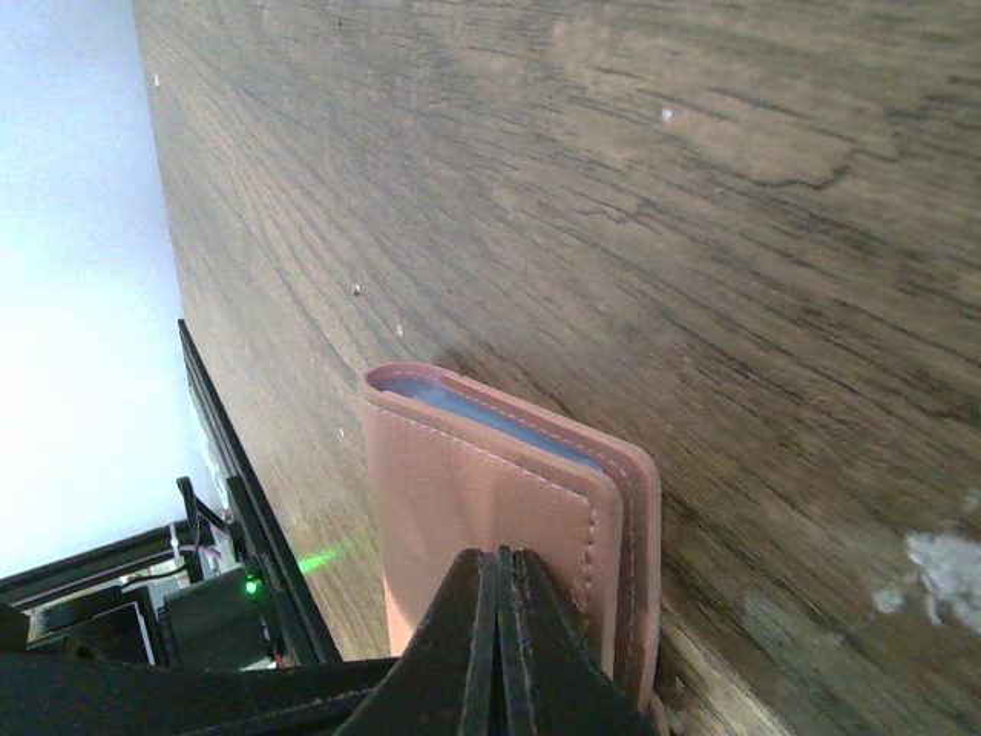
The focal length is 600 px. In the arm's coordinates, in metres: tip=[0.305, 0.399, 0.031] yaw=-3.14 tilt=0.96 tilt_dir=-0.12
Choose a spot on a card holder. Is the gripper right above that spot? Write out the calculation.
Card holder: pixel (482, 468)
Going straight down, the gripper lands at: (508, 578)
Gap right in the image ≈ -0.008 m
Gap up in the image ≈ 0.017 m
Image right, in the arm's axes = (cos(yaw), sin(yaw)) = (cos(-3.14), sin(-3.14)) = (-1.000, -0.002)
Image up, in the arm's axes = (-sin(yaw), cos(yaw)) = (0.002, -1.000)
Move = gap right · image right + gap up · image up = -0.008 · (-1.000, -0.002) + 0.017 · (0.002, -1.000) = (0.008, -0.017) m
Goal = tip + move = (0.305, 0.399) + (0.008, -0.017) = (0.313, 0.382) m
Distance to move = √(0.008² + (-0.017)²) = 0.019 m
Lined up (within 0.02 m)? 0.019 < 0.02, so yes
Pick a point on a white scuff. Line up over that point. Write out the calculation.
White scuff: pixel (948, 558)
Going straight down, the gripper lands at: (508, 578)
Gap right in the image ≈ 0.049 m
Gap up in the image ≈ 0.028 m
Image right, in the arm's axes = (cos(yaw), sin(yaw)) = (cos(-3.14), sin(-3.14)) = (-1.000, -0.002)
Image up, in the arm's axes = (-sin(yaw), cos(yaw)) = (0.002, -1.000)
Move = gap right · image right + gap up · image up = 0.049 · (-1.000, -0.002) + 0.028 · (0.002, -1.000) = (-0.049, -0.028) m
Goal = tip + move = (0.305, 0.399) + (-0.049, -0.028) = (0.256, 0.371) m
Distance to move = √((-0.049)² + (-0.028)²) = 0.056 m
Lined up to begin with (within 0.02 m)? 0.056 ≥ 0.02, so no
